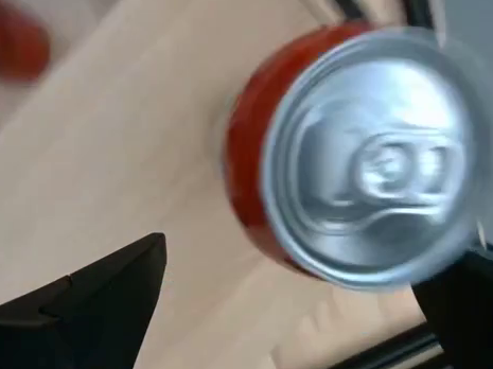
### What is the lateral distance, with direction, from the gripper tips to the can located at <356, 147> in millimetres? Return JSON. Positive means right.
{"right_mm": 10}

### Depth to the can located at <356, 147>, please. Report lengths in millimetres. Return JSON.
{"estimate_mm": 70}

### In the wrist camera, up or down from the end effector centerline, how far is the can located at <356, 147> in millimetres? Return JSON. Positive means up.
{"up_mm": 38}

